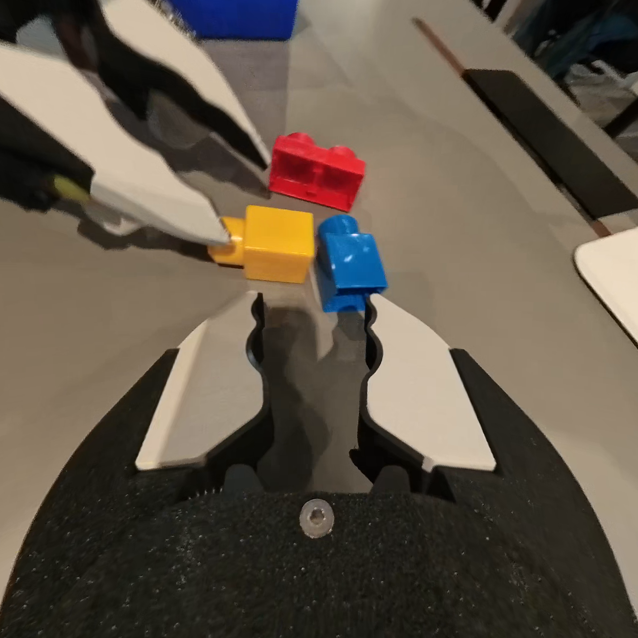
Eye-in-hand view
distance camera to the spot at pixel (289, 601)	40mm
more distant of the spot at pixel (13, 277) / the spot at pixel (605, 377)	the spot at pixel (605, 377)
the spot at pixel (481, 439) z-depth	66mm
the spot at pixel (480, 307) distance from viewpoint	215mm
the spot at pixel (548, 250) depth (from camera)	261mm
